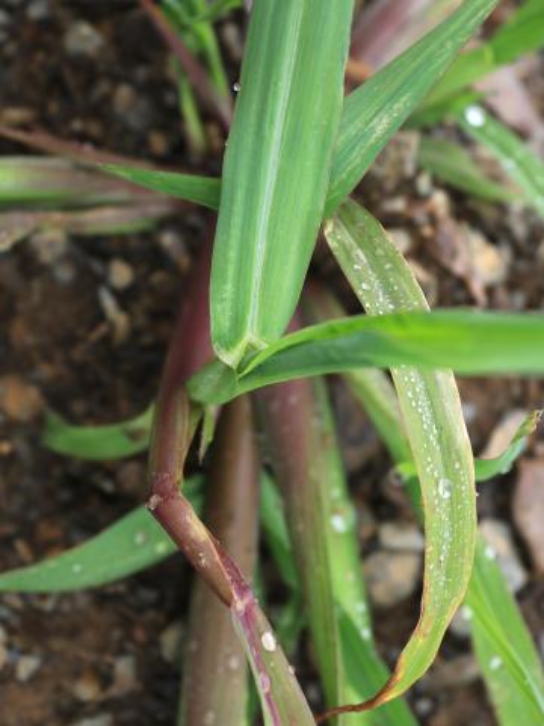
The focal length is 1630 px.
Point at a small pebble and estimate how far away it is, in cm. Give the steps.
Position in the image: (503, 552)
Edges: (487, 519), (520, 589)
Span in pixels = sqrt((520 - 487)^2 + (589 - 519)^2) = 77 px
Physical span ≈ 1.6 cm
Depth = focal length * physical span / span in pixels = 1630 * 1.6 / 77 = 33.9 cm
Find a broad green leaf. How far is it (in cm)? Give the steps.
Position in the image: (425, 442)
Edges: (370, 215), (429, 664)
Span in pixels = sqrt((429 - 370)^2 + (664 - 215)^2) = 453 px
Physical span ≈ 6.7 cm
Depth = focal length * physical span / span in pixels = 1630 * 6.7 / 453 = 24.1 cm
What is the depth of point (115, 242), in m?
0.33
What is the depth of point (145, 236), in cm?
32.8
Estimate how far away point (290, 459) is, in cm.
29.5
